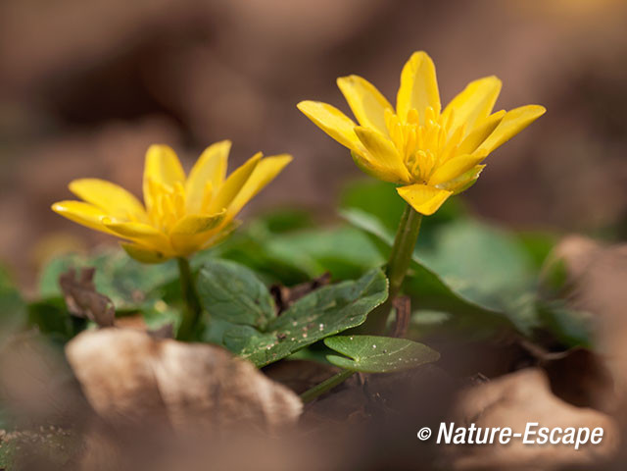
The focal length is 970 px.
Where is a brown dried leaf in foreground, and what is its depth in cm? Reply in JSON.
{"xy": [175, 384], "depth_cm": 10.1}
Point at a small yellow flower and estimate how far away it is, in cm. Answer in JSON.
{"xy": [421, 130], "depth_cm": 11.2}
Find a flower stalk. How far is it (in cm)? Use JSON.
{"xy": [396, 268], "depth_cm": 11.8}
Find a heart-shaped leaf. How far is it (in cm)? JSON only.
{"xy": [290, 323], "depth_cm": 11.8}
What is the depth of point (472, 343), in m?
0.123
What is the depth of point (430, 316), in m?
0.131
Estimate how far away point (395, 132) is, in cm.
11.4
